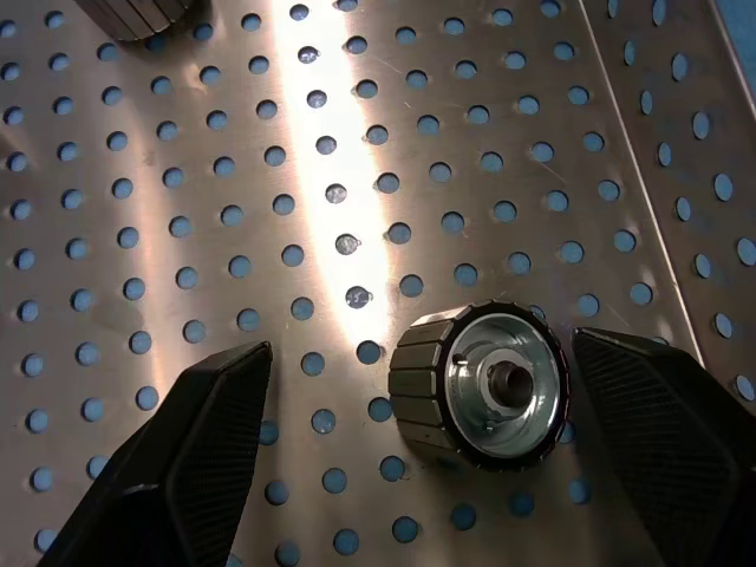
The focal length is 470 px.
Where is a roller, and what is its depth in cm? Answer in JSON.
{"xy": [477, 384], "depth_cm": 8.8}
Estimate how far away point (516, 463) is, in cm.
8.7
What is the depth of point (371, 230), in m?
0.12
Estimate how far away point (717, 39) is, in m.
0.11
